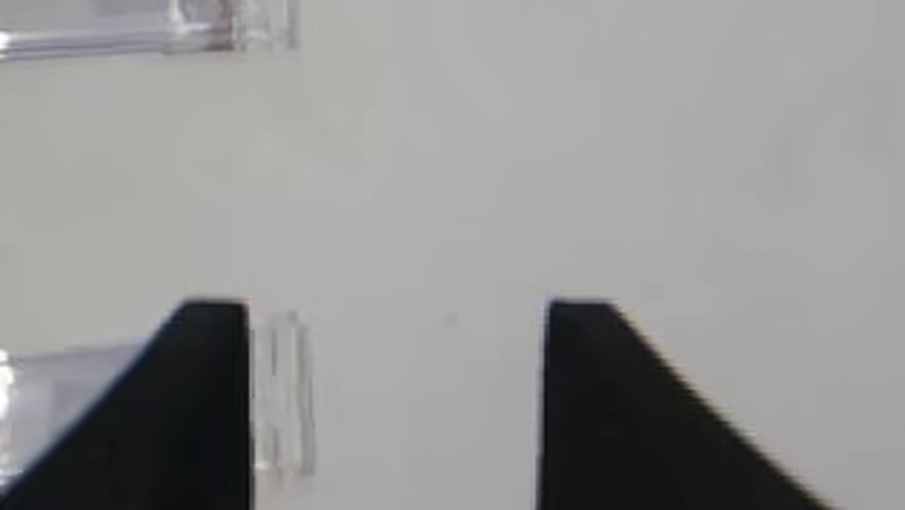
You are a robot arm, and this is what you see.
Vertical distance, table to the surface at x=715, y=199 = 0 millimeters.
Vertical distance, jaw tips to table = 204 millimeters.
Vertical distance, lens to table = 319 millimeters.
